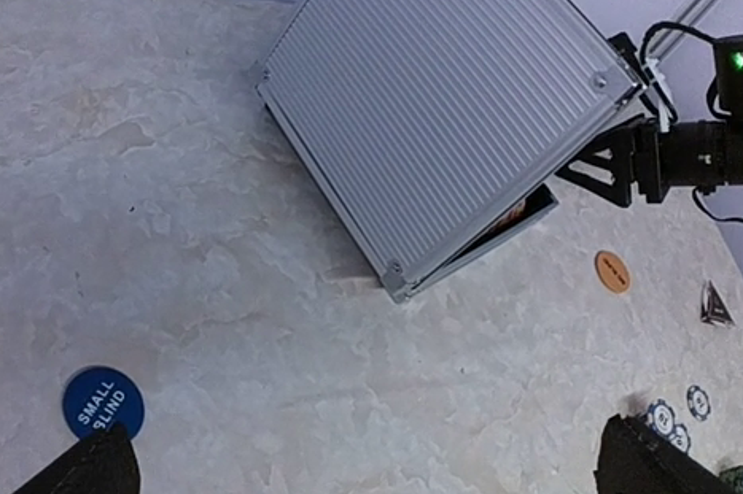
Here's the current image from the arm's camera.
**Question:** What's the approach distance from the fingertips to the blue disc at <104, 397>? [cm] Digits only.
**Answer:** 14.1

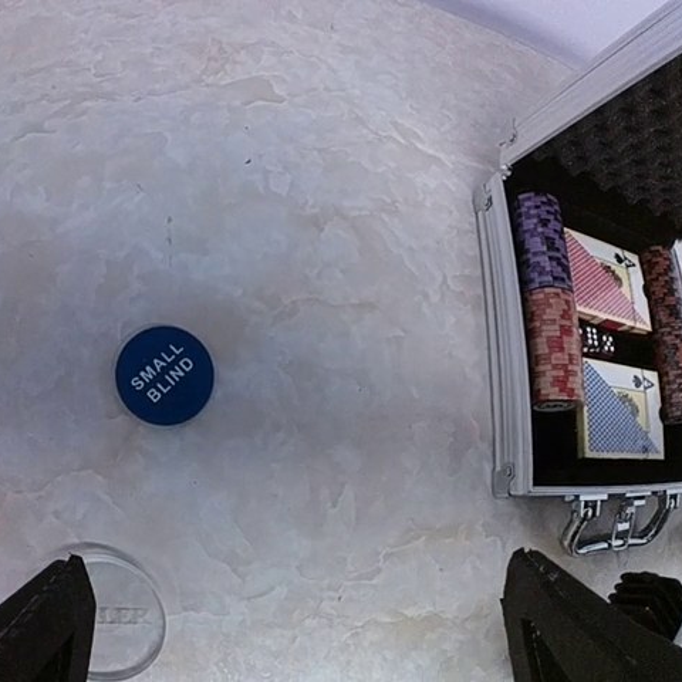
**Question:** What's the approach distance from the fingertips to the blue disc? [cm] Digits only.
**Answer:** 14.5

